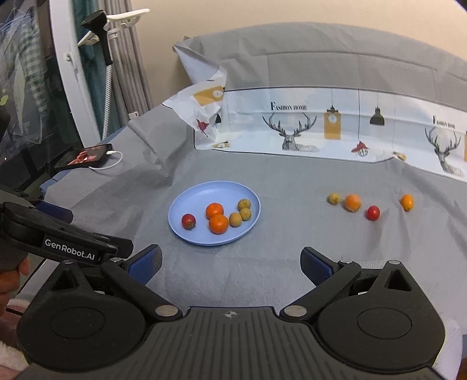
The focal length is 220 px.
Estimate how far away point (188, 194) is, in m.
0.505
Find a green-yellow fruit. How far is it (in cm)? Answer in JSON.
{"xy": [333, 198], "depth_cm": 44.4}
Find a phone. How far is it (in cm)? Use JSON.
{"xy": [88, 155], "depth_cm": 41.5}
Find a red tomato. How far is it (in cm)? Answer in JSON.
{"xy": [188, 221], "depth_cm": 42.6}
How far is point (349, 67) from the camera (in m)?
0.539
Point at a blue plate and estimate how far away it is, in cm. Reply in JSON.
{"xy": [190, 199], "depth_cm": 50.4}
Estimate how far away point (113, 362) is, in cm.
3.3
